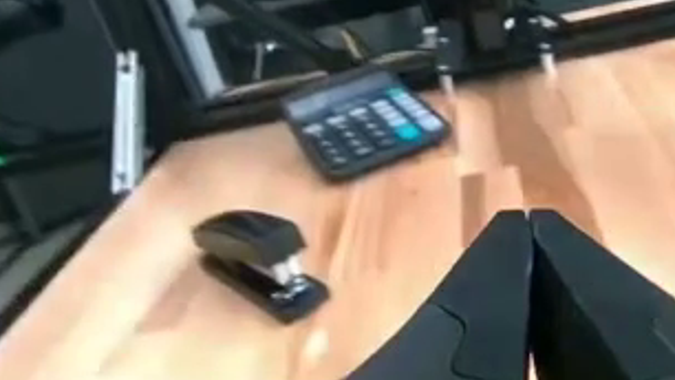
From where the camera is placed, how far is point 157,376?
1.426 ft

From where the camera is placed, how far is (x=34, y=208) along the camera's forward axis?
9.987 ft

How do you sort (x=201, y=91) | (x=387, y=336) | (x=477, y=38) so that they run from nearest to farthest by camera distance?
(x=387, y=336) < (x=477, y=38) < (x=201, y=91)

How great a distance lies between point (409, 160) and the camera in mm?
604

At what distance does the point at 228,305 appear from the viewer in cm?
47.9

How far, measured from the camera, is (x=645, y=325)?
65 mm

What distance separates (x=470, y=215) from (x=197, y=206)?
25.6cm

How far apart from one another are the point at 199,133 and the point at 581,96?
1.369 ft

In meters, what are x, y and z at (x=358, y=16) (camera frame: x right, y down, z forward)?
(0.035, -0.271, 1.109)

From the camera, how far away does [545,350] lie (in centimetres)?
8.6

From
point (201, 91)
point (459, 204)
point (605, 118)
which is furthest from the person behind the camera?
point (201, 91)

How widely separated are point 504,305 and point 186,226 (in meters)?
0.552

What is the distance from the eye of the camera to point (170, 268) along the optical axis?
551 millimetres

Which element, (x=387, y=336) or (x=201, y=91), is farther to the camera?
(x=201, y=91)

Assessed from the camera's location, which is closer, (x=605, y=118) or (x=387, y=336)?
(x=387, y=336)

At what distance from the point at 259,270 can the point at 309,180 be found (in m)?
0.177

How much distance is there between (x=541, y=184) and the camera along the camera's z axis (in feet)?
1.635

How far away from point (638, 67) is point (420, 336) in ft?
2.150

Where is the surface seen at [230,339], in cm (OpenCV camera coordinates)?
(-5.9, 8.6, 44.6)

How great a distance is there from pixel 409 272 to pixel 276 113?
0.379 meters

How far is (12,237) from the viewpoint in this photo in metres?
3.117

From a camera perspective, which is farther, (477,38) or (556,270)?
(477,38)

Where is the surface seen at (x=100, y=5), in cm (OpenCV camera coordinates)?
(-23.6, -18.9, 76.1)
